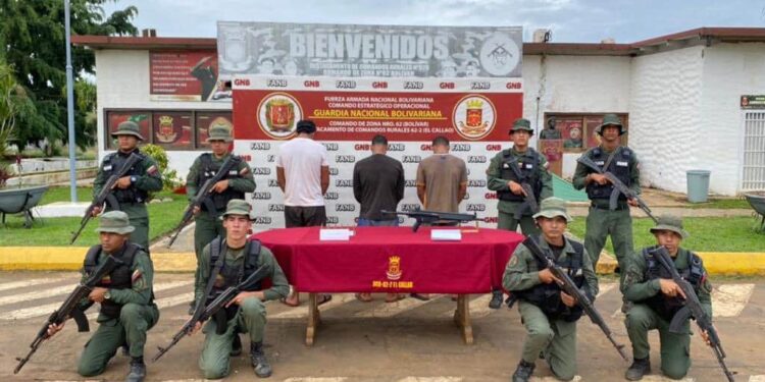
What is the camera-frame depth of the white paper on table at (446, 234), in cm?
536.3
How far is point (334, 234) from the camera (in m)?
5.473
